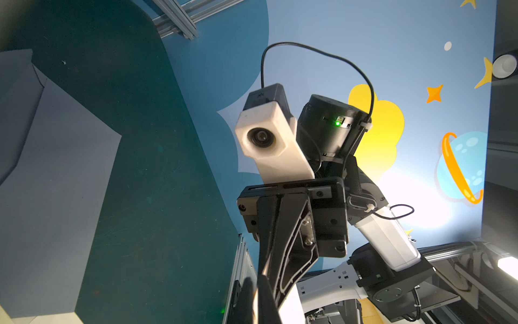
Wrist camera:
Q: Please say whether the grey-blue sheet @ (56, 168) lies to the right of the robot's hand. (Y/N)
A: N
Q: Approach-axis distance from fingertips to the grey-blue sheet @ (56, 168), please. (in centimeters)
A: roughly 11.0 centimeters
